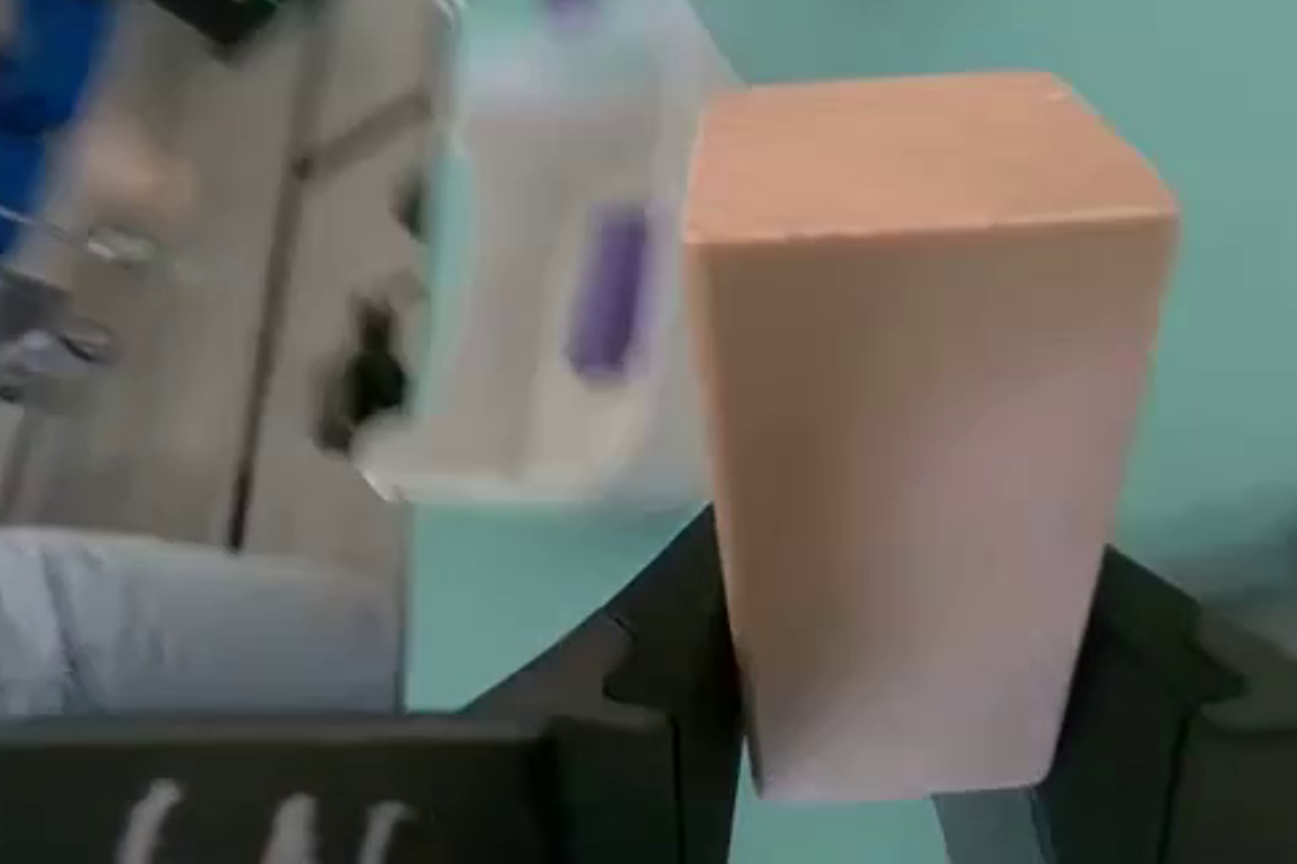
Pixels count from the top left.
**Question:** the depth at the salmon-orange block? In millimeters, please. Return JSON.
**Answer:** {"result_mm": 59}

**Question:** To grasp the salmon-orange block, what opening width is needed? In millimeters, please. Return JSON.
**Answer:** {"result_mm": 30}

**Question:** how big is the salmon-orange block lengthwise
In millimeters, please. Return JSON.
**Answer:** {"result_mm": 66}

